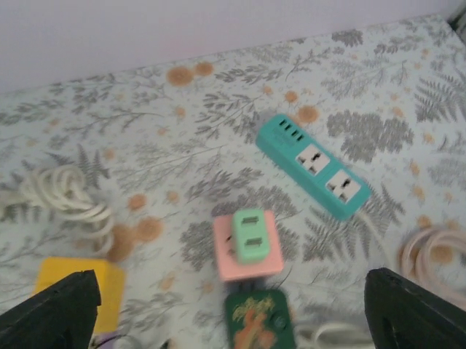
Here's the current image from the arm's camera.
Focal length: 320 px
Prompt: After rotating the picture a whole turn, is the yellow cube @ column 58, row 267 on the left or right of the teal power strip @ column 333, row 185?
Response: Left.

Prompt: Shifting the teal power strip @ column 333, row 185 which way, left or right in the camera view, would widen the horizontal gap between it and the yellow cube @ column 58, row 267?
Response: Right.

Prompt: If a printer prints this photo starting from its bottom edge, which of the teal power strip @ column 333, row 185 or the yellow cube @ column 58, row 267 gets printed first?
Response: The yellow cube.

